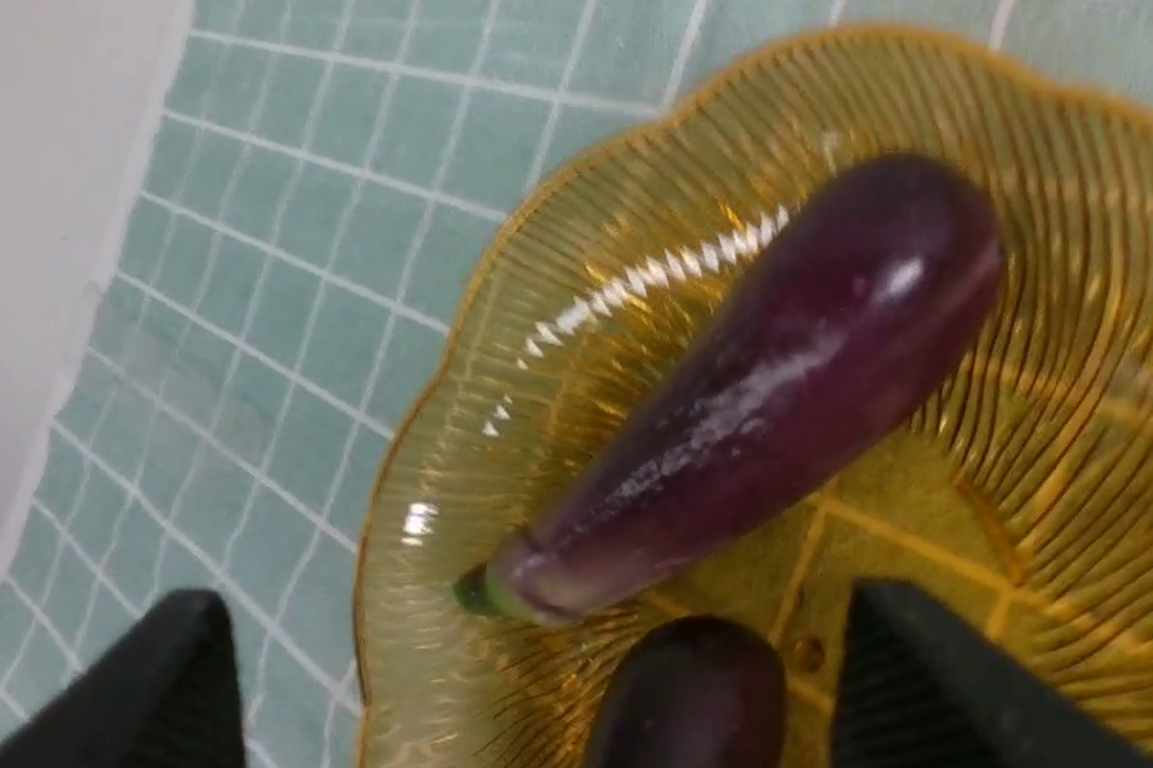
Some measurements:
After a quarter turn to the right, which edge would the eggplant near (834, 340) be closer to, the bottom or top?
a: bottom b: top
a
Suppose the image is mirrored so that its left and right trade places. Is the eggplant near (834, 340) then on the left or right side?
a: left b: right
a
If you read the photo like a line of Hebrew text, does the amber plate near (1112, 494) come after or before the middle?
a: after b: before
b
